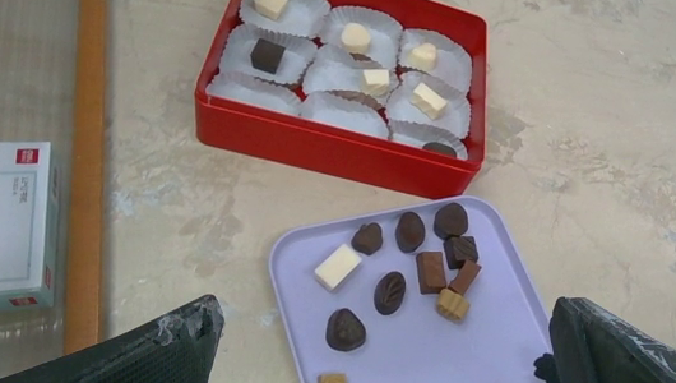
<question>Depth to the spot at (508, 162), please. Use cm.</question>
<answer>About 55.5 centimetres</answer>
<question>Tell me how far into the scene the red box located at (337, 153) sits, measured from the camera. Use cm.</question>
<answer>About 48.0 centimetres</answer>
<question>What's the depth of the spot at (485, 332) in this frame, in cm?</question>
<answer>About 44.9 centimetres</answer>
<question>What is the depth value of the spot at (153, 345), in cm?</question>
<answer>About 11.7 centimetres</answer>
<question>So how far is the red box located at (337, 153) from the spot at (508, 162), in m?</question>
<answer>About 0.192 metres</answer>
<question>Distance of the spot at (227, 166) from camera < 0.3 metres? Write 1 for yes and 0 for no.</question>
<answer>0</answer>
